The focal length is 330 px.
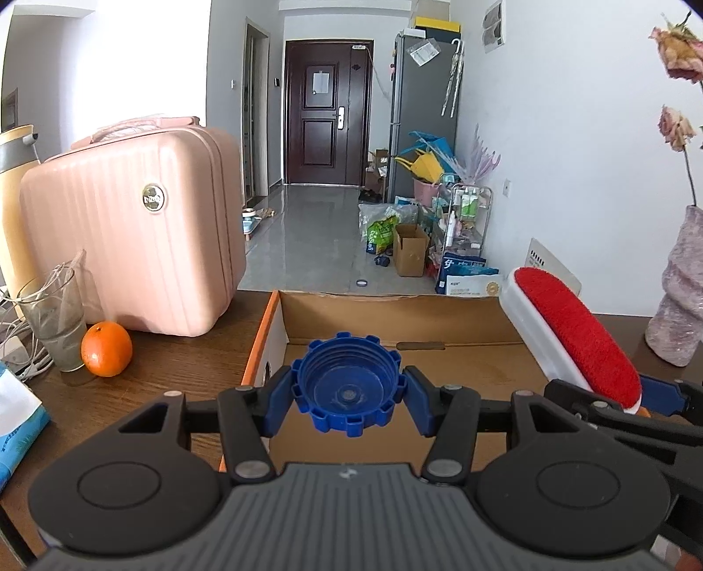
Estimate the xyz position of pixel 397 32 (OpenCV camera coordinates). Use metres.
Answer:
(0.620, -3.362, 3.222)

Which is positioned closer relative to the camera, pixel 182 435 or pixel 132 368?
pixel 182 435

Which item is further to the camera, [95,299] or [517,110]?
[517,110]

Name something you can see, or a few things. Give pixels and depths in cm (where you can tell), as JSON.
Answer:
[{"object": "brush", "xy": [575, 334], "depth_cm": 15.1}, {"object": "pink hard case", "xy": [136, 228], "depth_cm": 27.2}, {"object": "blue ribbed bottle cap", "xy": [347, 387], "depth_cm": 14.6}, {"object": "open cardboard box", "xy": [396, 314], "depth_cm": 34.7}, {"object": "blue tissue pack", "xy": [18, 417]}, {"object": "glass", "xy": [54, 320]}]

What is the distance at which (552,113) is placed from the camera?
1001 millimetres

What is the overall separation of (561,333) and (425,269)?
6.724 ft

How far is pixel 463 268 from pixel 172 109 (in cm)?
239.2

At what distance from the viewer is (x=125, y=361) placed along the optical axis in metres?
0.29

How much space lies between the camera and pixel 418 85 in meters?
2.28

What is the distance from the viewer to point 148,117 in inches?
11.87

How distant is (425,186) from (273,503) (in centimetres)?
247.8

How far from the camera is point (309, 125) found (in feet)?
13.13

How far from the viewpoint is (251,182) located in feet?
11.15

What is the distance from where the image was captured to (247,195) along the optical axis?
3.30 metres

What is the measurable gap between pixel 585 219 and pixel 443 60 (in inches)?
81.94

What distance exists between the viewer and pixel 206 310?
32.9 cm

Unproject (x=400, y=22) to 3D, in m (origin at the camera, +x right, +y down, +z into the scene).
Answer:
(0.660, -3.494, 3.133)

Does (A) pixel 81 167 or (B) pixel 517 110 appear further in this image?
(B) pixel 517 110
